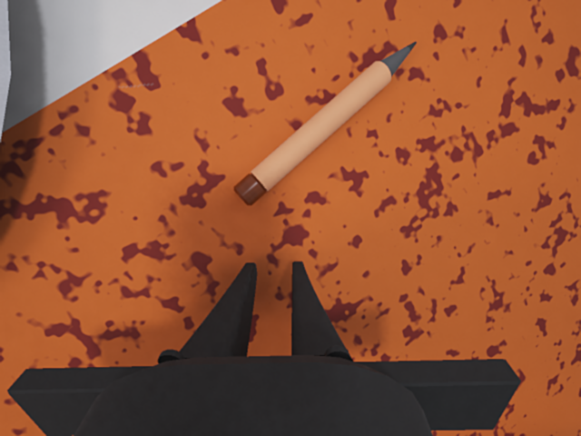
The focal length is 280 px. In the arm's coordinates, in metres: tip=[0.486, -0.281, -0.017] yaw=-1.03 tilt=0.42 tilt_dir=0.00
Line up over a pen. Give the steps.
Pen: at (320, 127)
Spot straight below the gripper: (273, 265)
Error right in the picture: about 0.019 m
Error up in the picture: about 0.053 m
Picture right, in the arm's axes = (cos(yaw), sin(yaw)) = (cos(-1.03), sin(-1.03)) = (0.515, -0.857)
Picture up, in the arm's axes = (-sin(yaw), cos(yaw)) = (0.857, 0.515)
Move = error right * picture right + error up * picture up = 0.019 * (0.515, -0.857) + 0.053 * (0.857, 0.515) = (0.055, 0.011) m
Target = tip + move = (0.486, -0.281) + (0.055, 0.011) = (0.541, -0.270) m
Distance to move = sqrt(0.055^2 + 0.011^2) = 0.056 m
Lined up before moving (within 0.02 m)? 0.056 >= 0.02, so no
